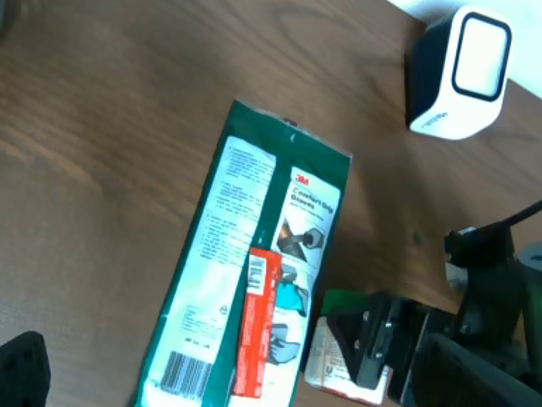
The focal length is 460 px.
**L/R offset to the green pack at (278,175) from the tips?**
48 millimetres right

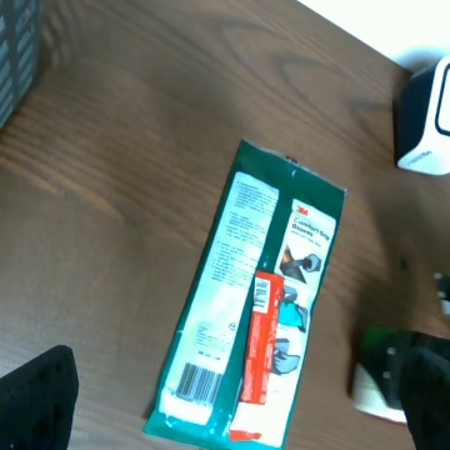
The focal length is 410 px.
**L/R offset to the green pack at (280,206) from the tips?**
48 millimetres right

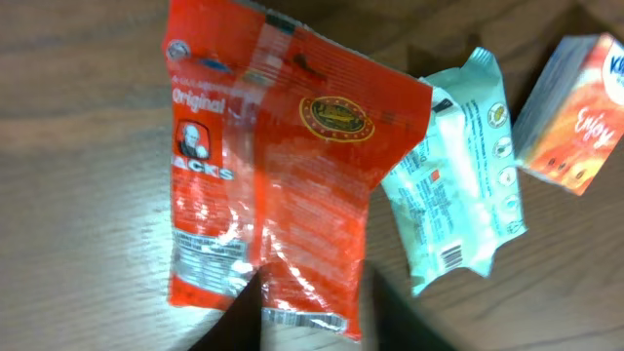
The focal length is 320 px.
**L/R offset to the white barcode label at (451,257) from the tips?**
87 millimetres right

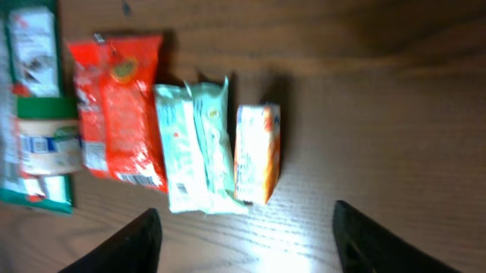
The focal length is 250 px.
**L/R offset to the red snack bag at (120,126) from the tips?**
121 millimetres left

